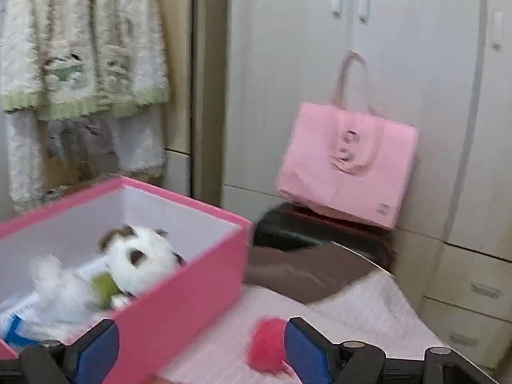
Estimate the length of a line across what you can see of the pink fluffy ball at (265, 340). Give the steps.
True span ~ 5.5 cm
Edge pixels: (264, 319), (268, 374)
Span in the image = sqrt((268 - 264)**2 + (374 - 319)**2) = 55 px
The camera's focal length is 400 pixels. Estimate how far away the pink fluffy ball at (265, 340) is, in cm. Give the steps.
Depth = focal length * true span / span in the image = 400 * 5.5 / 55 = 40.0 cm
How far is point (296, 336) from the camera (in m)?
0.123
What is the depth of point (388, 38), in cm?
81.1
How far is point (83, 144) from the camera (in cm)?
163.7
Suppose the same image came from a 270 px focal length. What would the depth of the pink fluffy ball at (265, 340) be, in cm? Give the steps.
Depth = focal length * true span / span in the image = 270 * 5.5 / 55 = 27.0 cm
